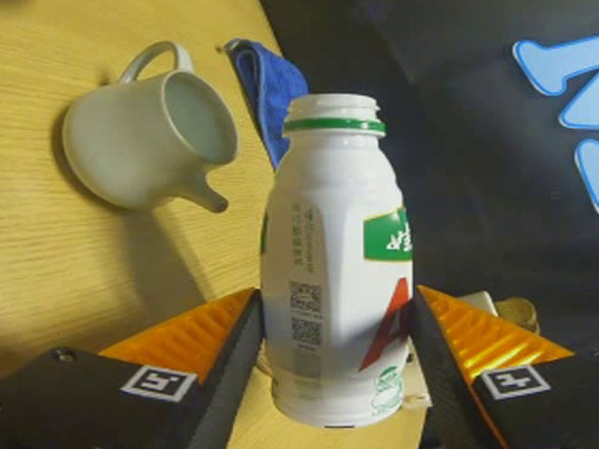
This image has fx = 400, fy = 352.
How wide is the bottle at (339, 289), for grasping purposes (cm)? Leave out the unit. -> 5.1
